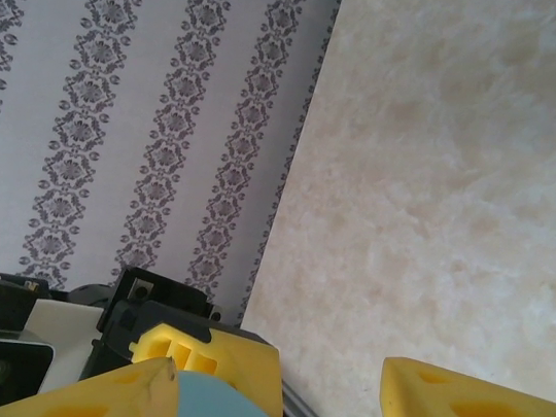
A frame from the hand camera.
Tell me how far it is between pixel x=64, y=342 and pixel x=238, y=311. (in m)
0.671 m.
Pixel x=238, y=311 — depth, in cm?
83.1 cm.
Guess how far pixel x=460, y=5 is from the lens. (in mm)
513 mm.
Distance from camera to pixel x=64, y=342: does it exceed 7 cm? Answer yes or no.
Yes.
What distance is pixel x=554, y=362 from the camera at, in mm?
345 mm.
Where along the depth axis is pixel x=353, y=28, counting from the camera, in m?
0.679 m.
